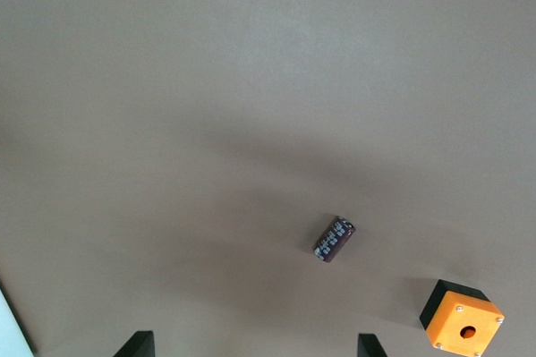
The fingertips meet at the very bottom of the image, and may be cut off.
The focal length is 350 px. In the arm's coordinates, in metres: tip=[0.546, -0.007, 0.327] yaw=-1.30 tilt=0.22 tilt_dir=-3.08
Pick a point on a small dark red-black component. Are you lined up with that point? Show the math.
Small dark red-black component: at (334, 237)
Going straight down, the gripper lands at: (282, 181)
Gap right in the image ≈ 0.070 m
Gap up in the image ≈ -0.073 m
Image right, in the arm's axes = (cos(yaw), sin(yaw)) = (cos(-1.30), sin(-1.30)) = (0.267, -0.964)
Image up, in the arm's axes = (-sin(yaw), cos(yaw)) = (0.964, 0.267)
Move = gap right · image right + gap up · image up = 0.070 · (0.267, -0.964) + (-0.073) · (0.964, 0.267) = (-0.052, -0.087) m
Target = tip + move = (0.546, -0.007) + (-0.052, -0.087) = (0.494, -0.094) m
Length of the move = √((-0.052)² + (-0.087)²) = 0.101 m
Lined up (within 0.02 m)? 0.101 ≥ 0.02, so no
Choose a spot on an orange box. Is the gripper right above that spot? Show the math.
Orange box: at (463, 322)
Going straight down, the gripper lands at: (282, 181)
Gap right in the image ≈ 0.247 m
Gap up in the image ≈ -0.183 m
Image right, in the arm's axes = (cos(yaw), sin(yaw)) = (cos(-1.30), sin(-1.30)) = (0.267, -0.964)
Image up, in the arm's axes = (-sin(yaw), cos(yaw)) = (0.964, 0.267)
Move = gap right · image right + gap up · image up = 0.247 · (0.267, -0.964) + (-0.183) · (0.964, 0.267) = (-0.110, -0.287) m
Target = tip + move = (0.546, -0.007) + (-0.110, -0.287) = (0.436, -0.294) m
Length of the move = √((-0.110)² + (-0.287)²) = 0.307 m
Lined up (within 0.02 m)? 0.307 ≥ 0.02, so no
